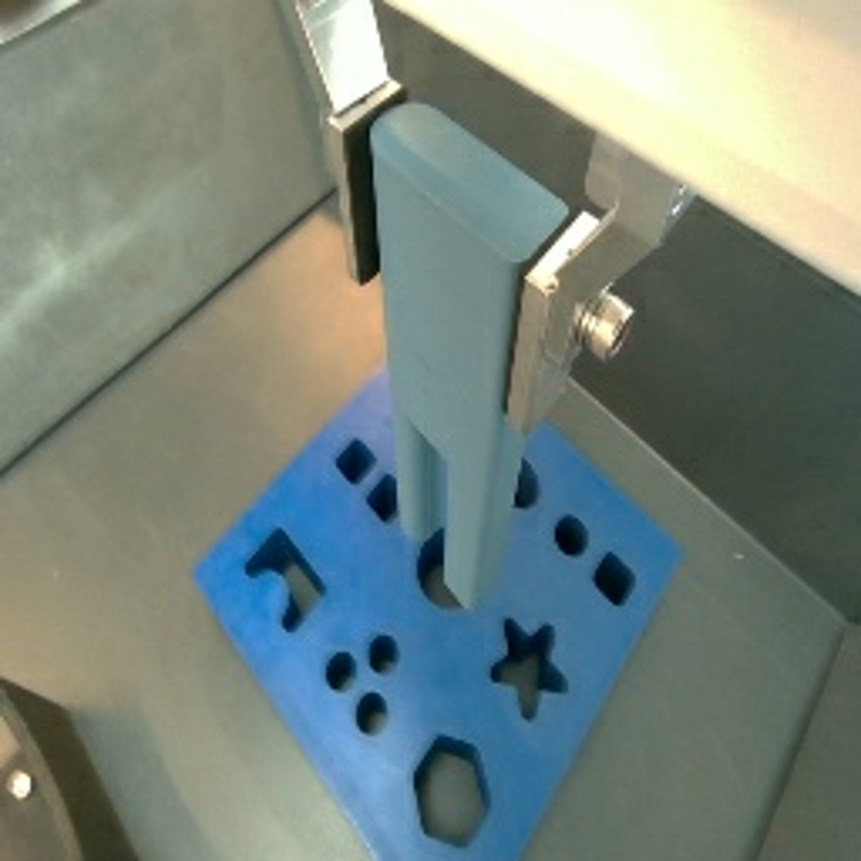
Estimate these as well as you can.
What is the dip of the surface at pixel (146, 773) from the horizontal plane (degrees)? 0
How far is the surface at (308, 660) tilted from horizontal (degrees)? 0
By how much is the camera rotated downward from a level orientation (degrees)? 57
